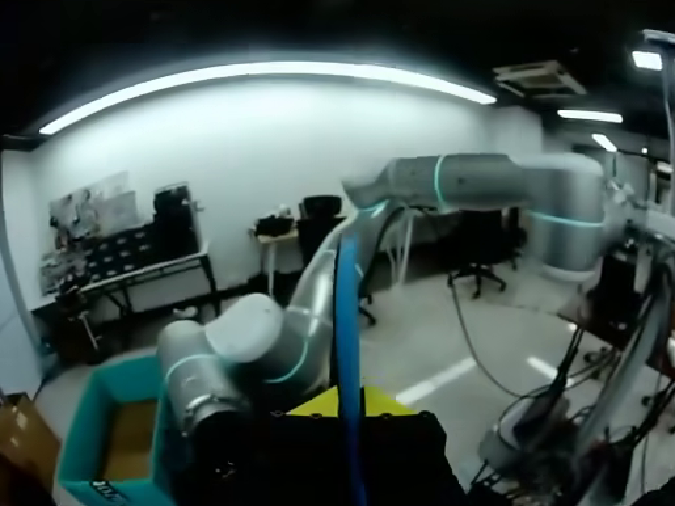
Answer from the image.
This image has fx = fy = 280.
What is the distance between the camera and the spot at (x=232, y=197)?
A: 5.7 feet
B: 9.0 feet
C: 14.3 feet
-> B
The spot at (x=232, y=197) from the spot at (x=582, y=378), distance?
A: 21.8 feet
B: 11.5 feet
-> B
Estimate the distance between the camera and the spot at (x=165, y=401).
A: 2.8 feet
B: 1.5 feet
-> B
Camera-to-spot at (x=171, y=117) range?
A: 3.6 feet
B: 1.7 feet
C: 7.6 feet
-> C
